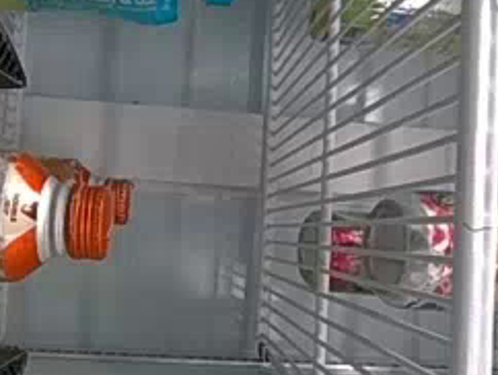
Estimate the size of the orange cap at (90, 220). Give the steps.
Real span ≈ 3.6 cm
Edge pixels: (90, 186), (90, 258)
Span in pixels = 258 - 186 = 72 px
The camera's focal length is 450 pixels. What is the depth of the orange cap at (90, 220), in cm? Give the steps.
Distance = focal length * real span / span in pixels = 450 * 3.6 / 72 = 22.5 cm
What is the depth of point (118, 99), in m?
0.511
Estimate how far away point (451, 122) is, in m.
0.539
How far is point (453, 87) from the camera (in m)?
0.546
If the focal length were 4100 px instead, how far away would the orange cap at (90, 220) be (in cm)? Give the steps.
Distance = focal length * real span / span in pixels = 4100 * 3.6 / 72 = 205.0 cm
